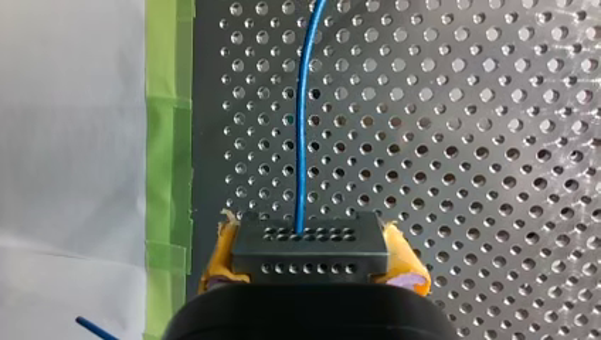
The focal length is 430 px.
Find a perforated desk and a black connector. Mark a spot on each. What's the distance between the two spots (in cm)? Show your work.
Perforated desk: at (459, 142), depth: about 30.4 cm
Black connector: at (309, 245), depth: about 11.4 cm
Offset in the image plane: about 11.9 cm
Depth offset = 30.4 - 11.4 = 19.0 cm
Distance = sqrt(offset in the image plane^2 + depth offset^2) = sqrt(11.9^2 + 19.0^2) = 22.4 cm
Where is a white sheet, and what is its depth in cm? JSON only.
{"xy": [70, 142], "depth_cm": 38.4}
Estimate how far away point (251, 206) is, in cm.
35.1
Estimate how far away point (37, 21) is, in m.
0.362
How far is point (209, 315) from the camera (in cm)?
7.7
